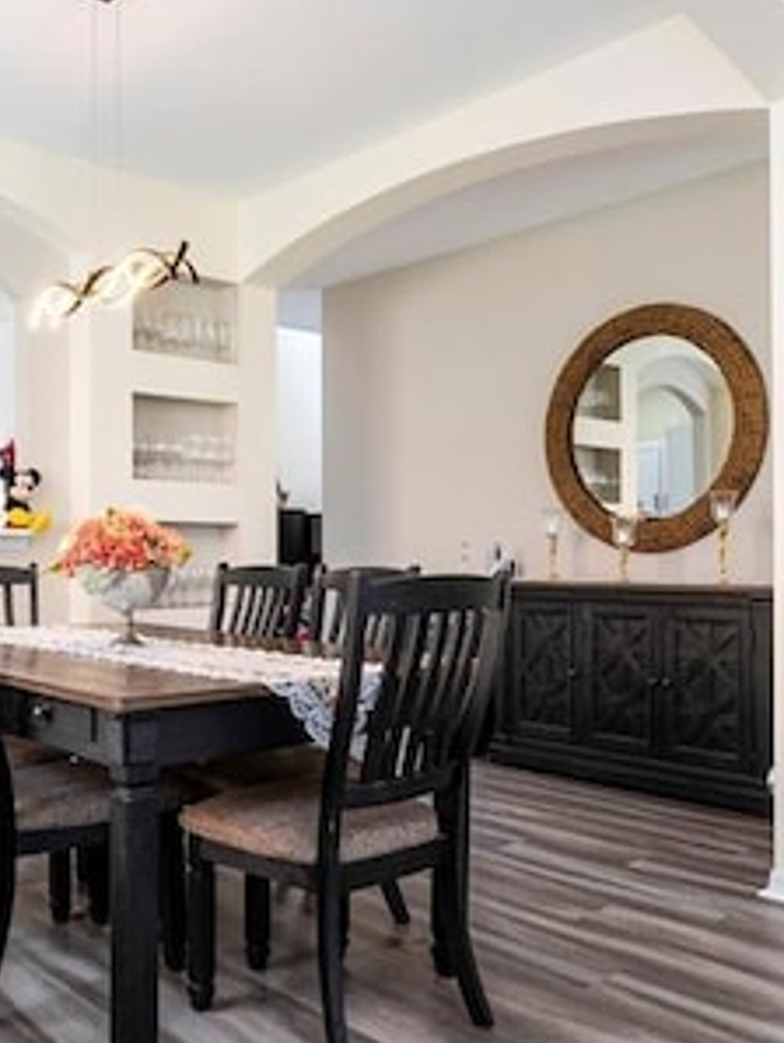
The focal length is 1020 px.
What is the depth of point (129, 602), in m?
2.822
